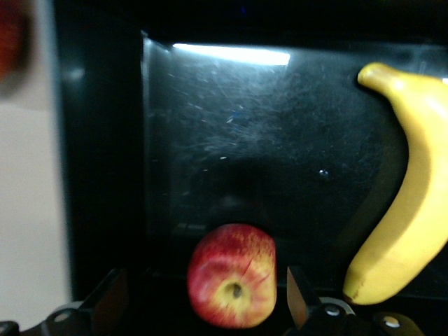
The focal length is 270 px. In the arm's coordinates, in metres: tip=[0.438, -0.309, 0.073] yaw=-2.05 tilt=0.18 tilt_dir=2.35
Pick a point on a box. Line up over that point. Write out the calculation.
Box: pixel (211, 126)
Spot straight below the gripper: (213, 249)
Offset right in the image ≈ -0.005 m
Offset up in the image ≈ 0.082 m
Image right, in the arm's axes = (cos(yaw), sin(yaw)) = (cos(-2.05), sin(-2.05)) = (-0.461, -0.887)
Image up, in the arm's axes = (-sin(yaw), cos(yaw)) = (0.887, -0.461)
Move = offset right × image right + offset up × image up = -0.005 × (-0.461, -0.887) + 0.082 × (0.887, -0.461) = (0.075, -0.033) m
Goal = tip + move = (0.438, -0.309) + (0.075, -0.033) = (0.513, -0.342) m
Distance to move = √(0.075² + (-0.033)²) = 0.082 m
Lined up before moving (within 0.02 m)? 0.082 ≥ 0.02, so no
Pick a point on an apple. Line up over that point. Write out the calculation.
Apple: pixel (232, 285)
Spot straight below the gripper: (213, 249)
Offset right in the image ≈ 0.013 m
Offset up in the image ≈ -0.023 m
Image right, in the arm's axes = (cos(yaw), sin(yaw)) = (cos(-2.05), sin(-2.05)) = (-0.461, -0.887)
Image up, in the arm's axes = (-sin(yaw), cos(yaw)) = (0.887, -0.461)
Move = offset right × image right + offset up × image up = 0.013 × (-0.461, -0.887) + (-0.023) × (0.887, -0.461) = (-0.026, -0.001) m
Goal = tip + move = (0.438, -0.309) + (-0.026, -0.001) = (0.412, -0.310) m
Distance to move = √((-0.026)² + (-0.001)²) = 0.026 m
Lined up before moving (within 0.02 m)? 0.026 ≥ 0.02, so no
